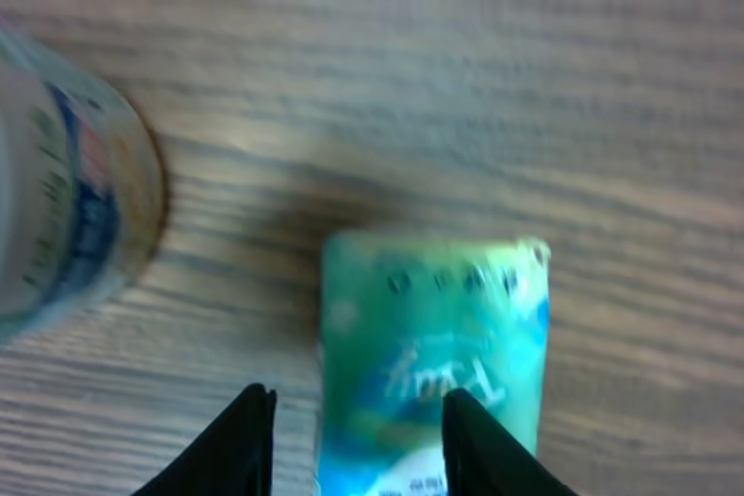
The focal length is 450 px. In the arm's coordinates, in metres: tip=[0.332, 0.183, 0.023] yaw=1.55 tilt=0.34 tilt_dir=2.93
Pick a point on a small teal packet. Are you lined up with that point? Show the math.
Small teal packet: at (437, 302)
Spot straight below the gripper: (369, 407)
Offset right in the image ≈ 0.015 m
Offset up in the image ≈ 0.022 m
Image right, in the arm's axes = (cos(yaw), sin(yaw)) = (cos(1.55), sin(1.55)) = (0.021, 1.000)
Image up, in the arm's axes = (-sin(yaw), cos(yaw)) = (-1.000, 0.021)
Move = offset right × image right + offset up × image up = 0.015 × (0.021, 1.000) + 0.022 × (-1.000, 0.021) = (-0.022, 0.015) m
Goal = tip + move = (0.332, 0.183) + (-0.022, 0.015) = (0.310, 0.198) m
Distance to move = √((-0.022)² + 0.015²) = 0.027 m
Lined up (within 0.02 m)? 0.027 ≥ 0.02, so no
